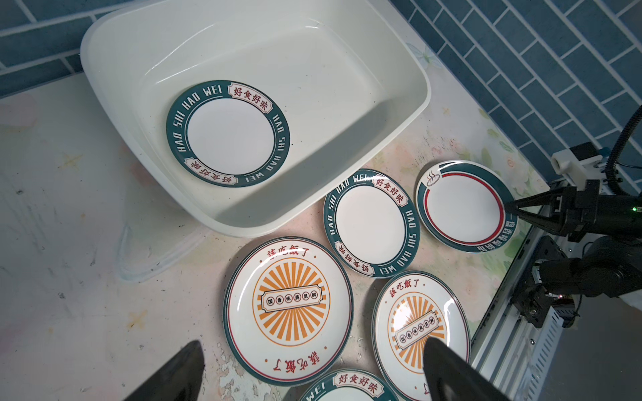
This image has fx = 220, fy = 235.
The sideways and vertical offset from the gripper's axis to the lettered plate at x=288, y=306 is 3.6 cm to the left and 16.7 cm down.
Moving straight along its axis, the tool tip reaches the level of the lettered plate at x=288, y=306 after 16.6 cm.
